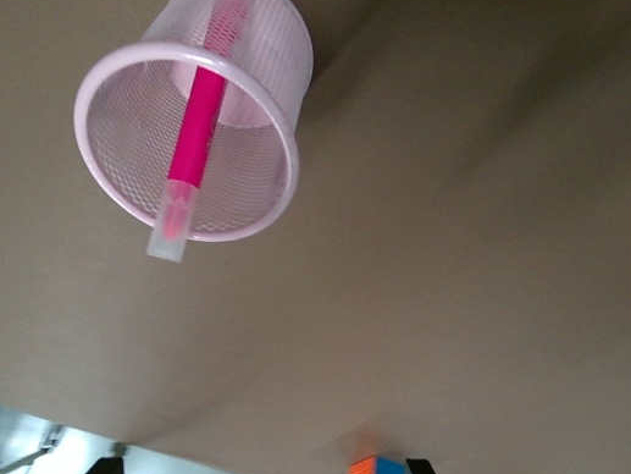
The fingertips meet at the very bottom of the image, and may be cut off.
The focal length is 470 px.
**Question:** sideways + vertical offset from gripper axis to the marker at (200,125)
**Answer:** Left: 2.6 centimetres, up: 12.2 centimetres.

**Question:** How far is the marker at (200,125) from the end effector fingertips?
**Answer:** 12.7 centimetres.

